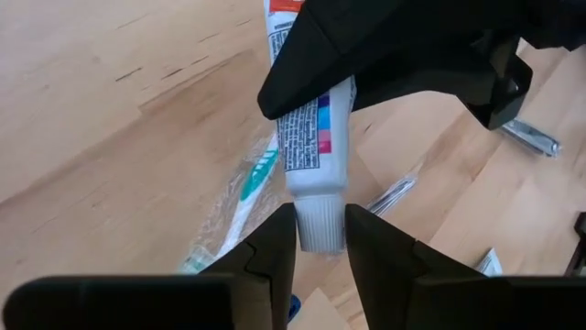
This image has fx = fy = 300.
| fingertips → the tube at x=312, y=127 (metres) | 0.034 |
